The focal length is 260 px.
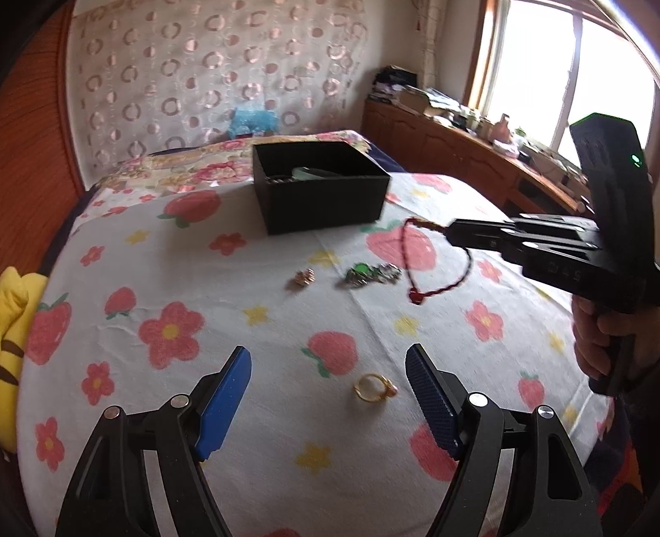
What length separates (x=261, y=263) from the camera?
0.710 ft

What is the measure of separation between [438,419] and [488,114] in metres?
2.25

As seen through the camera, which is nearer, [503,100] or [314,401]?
[314,401]

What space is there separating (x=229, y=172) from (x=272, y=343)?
1.00m

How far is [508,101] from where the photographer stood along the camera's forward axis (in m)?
1.26

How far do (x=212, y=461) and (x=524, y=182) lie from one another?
1.47 meters

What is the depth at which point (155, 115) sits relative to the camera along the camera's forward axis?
131.3cm

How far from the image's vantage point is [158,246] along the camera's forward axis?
0.22 m

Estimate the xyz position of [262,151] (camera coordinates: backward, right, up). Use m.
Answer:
(-0.293, -0.084, 0.149)

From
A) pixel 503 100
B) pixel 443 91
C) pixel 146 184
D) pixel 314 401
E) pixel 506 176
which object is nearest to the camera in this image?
pixel 314 401

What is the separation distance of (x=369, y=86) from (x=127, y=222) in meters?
2.31

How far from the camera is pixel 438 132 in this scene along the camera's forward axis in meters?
1.38

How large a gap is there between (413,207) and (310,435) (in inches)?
11.64

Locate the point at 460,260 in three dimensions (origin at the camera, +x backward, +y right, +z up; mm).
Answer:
(-256, 143, 10)

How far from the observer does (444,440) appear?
0.205 feet

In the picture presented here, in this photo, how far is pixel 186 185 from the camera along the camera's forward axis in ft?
2.82

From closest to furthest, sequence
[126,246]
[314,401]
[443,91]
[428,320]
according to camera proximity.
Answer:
[314,401], [428,320], [126,246], [443,91]

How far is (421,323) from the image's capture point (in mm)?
189

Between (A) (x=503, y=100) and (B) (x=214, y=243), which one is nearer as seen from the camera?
(B) (x=214, y=243)

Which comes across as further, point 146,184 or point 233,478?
point 146,184

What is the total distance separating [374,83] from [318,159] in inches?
85.03

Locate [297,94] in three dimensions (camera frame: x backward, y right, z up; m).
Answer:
(-1.698, -0.257, 1.387)

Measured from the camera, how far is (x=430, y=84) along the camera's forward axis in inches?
62.88
